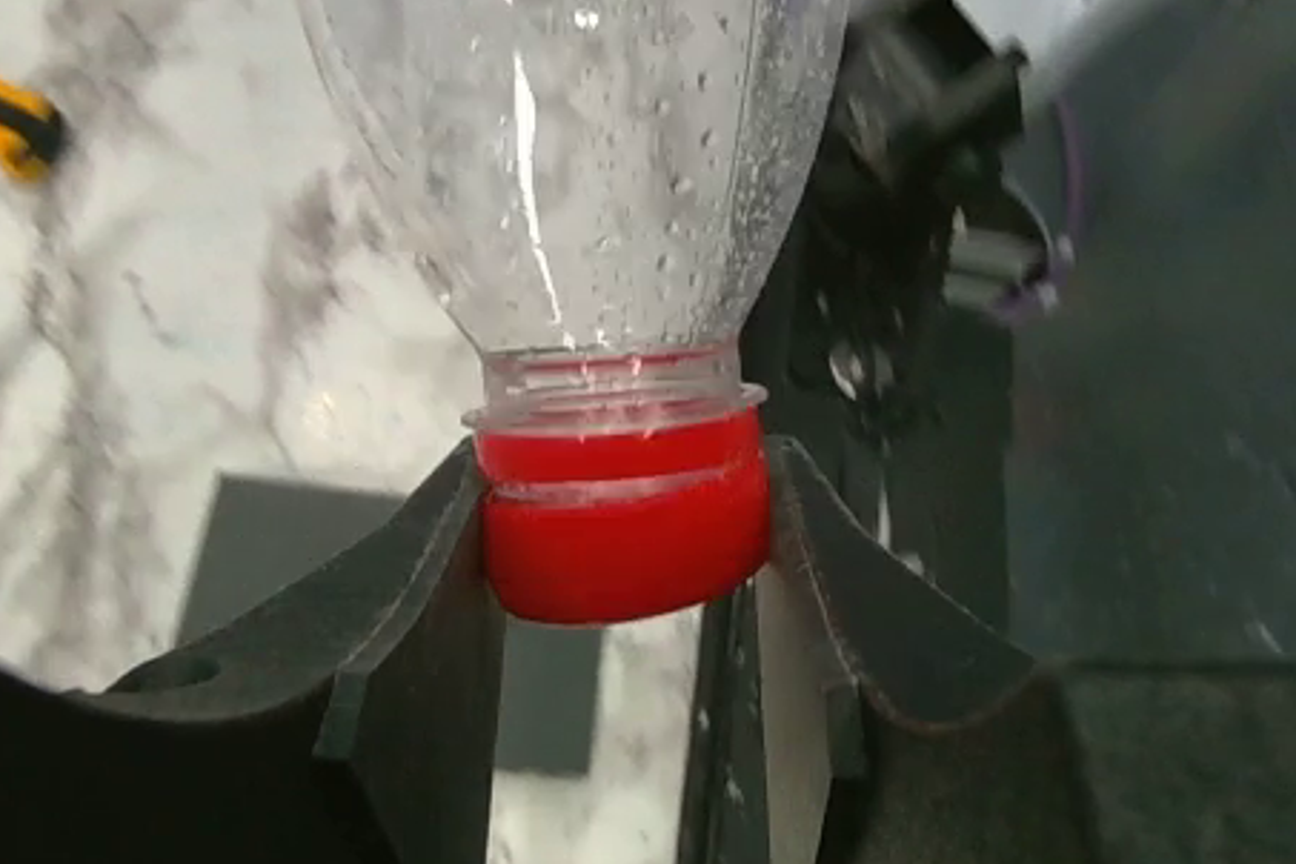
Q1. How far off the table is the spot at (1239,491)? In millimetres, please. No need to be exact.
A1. 0 mm.

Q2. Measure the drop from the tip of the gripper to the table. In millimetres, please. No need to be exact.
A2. 330 mm.

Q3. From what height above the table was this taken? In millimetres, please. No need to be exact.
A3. 469 mm.

